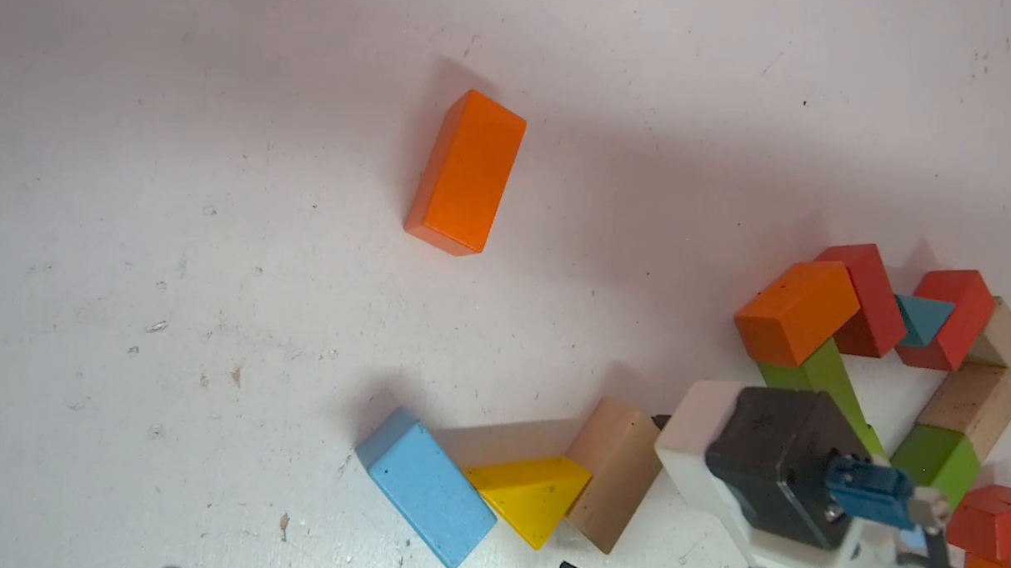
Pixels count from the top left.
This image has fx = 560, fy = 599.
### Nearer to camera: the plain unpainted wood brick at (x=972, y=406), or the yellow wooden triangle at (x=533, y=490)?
the yellow wooden triangle

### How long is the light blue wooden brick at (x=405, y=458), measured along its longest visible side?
Probably 6.2 centimeters.

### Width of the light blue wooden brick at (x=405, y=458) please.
2.8 centimeters

